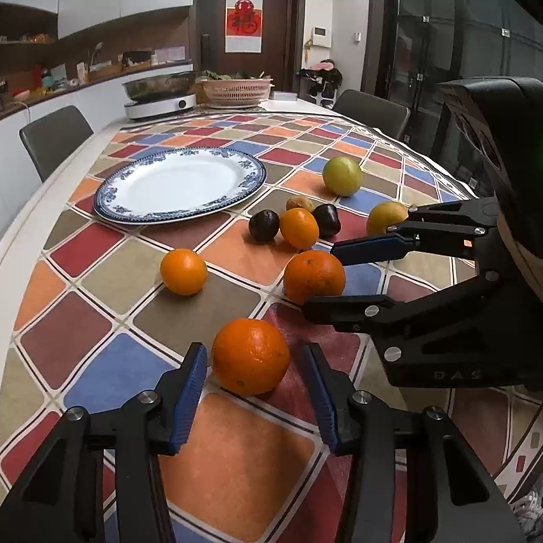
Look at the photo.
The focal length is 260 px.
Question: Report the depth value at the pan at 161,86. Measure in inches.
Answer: 22.6 inches.

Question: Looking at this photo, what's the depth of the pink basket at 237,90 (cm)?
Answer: 62.6 centimeters.

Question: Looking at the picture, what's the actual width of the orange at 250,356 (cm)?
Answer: 3.9 centimeters.

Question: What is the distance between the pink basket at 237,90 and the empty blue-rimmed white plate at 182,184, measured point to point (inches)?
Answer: 22.7 inches.

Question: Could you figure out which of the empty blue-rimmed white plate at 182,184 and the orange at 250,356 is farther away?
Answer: The empty blue-rimmed white plate.

